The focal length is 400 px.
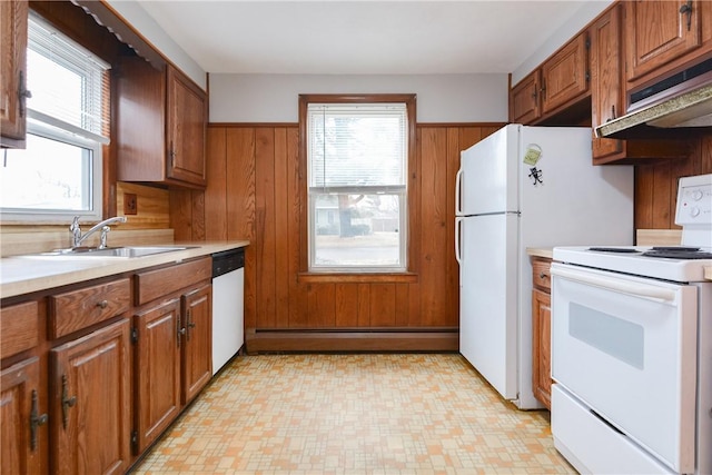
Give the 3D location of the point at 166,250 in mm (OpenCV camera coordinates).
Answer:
(-1027, 72, 2150)

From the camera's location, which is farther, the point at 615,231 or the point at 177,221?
the point at 177,221

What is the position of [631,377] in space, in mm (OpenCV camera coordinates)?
(916, 466, 1321)

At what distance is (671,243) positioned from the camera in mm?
1985

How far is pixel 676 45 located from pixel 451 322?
229 centimetres

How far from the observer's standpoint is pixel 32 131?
185cm

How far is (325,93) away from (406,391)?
233 centimetres

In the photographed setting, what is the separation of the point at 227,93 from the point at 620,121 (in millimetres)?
2769

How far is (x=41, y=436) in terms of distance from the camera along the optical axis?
1.12 metres

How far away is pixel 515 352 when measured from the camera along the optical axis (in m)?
2.23

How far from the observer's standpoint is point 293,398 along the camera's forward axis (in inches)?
93.7

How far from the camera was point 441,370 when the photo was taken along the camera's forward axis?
2838 mm

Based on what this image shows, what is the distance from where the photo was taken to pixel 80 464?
1.26 m

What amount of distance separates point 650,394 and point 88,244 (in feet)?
8.66

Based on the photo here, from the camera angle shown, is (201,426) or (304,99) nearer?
(201,426)

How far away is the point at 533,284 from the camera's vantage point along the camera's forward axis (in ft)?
7.18

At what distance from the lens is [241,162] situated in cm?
327

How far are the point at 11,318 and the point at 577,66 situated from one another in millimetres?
2777

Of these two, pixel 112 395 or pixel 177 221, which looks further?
pixel 177 221

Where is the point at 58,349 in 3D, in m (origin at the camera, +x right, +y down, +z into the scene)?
(-0.88, 0.33, 1.17)

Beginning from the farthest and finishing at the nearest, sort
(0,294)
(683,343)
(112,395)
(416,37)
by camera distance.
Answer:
(416,37)
(112,395)
(683,343)
(0,294)

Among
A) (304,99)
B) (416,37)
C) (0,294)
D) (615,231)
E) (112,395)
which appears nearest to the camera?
(0,294)

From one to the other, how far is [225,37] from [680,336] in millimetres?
2813
